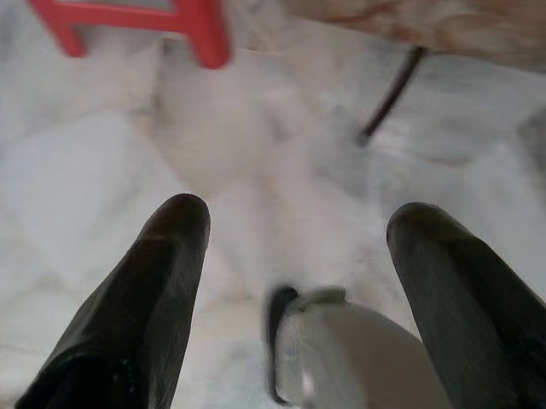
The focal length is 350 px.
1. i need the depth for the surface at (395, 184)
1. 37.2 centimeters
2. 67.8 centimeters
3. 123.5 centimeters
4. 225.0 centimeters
2. 67.8 centimeters
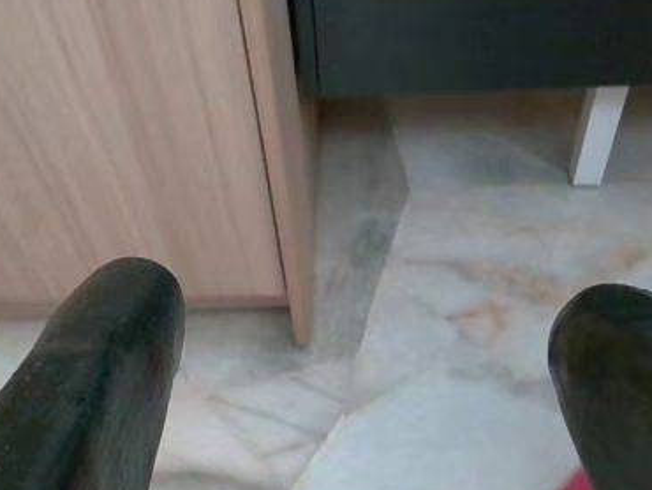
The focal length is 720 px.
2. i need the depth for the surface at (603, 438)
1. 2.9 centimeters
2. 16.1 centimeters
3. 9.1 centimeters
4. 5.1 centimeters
3. 9.1 centimeters
